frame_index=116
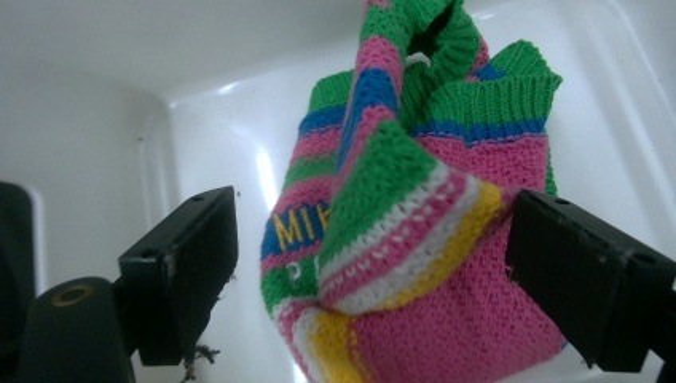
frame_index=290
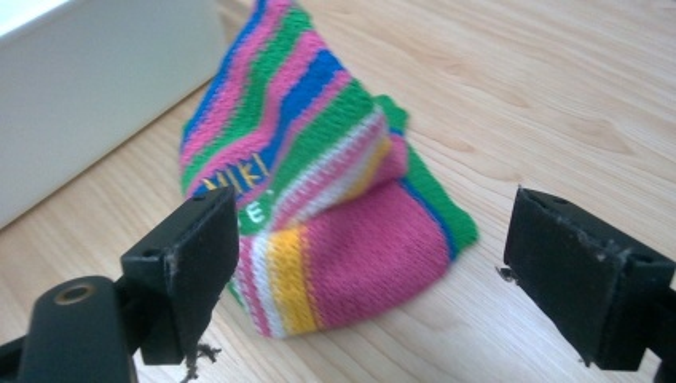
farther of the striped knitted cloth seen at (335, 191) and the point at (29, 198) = point at (29, 198)
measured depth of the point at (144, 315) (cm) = 6.6
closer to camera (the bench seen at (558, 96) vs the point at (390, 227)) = point at (390, 227)
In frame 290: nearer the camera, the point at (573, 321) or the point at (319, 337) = point at (573, 321)
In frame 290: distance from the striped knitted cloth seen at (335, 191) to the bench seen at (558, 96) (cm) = 20.4
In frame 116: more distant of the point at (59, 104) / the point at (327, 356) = point at (59, 104)
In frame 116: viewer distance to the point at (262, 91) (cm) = 18.3
